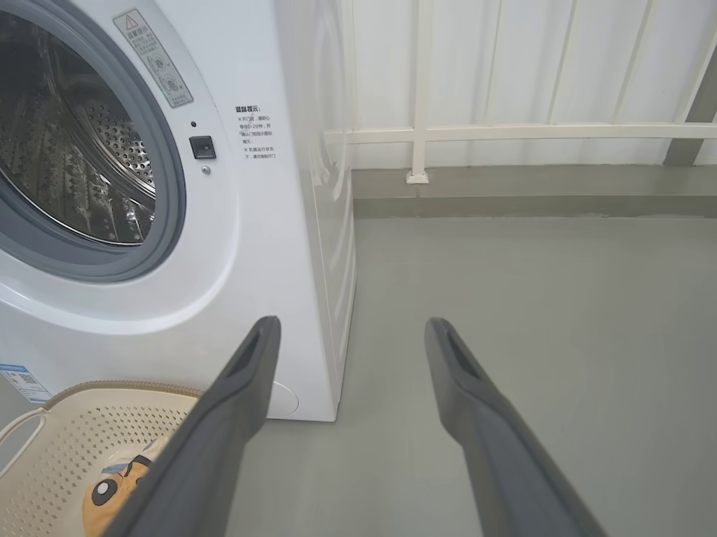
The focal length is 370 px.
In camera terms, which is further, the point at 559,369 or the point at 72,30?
the point at 559,369

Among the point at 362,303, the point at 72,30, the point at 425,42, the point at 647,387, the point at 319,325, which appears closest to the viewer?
the point at 72,30

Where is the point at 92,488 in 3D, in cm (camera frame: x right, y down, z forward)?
(-38.9, 32.2, 48.3)

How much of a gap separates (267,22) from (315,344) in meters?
0.346

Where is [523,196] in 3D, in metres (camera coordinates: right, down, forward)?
(0.498, -0.218, 1.160)

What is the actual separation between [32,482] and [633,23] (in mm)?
1662

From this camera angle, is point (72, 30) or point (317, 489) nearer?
point (72, 30)

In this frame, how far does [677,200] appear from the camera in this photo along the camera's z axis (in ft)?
3.668

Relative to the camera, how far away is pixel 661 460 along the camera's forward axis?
52.8 centimetres

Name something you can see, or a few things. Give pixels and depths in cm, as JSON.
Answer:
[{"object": "white railing", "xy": [574, 132], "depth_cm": 117.9}, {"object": "basket", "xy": [60, 439], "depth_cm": 50.3}]

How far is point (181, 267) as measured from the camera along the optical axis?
44.5 centimetres

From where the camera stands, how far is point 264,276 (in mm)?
419

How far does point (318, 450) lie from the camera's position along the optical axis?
56.5 cm

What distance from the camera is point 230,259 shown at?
411 mm

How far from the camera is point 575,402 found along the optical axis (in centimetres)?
62.1

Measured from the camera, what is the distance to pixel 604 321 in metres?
0.785

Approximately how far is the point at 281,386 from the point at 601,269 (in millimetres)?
848

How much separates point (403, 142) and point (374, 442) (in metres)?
0.971
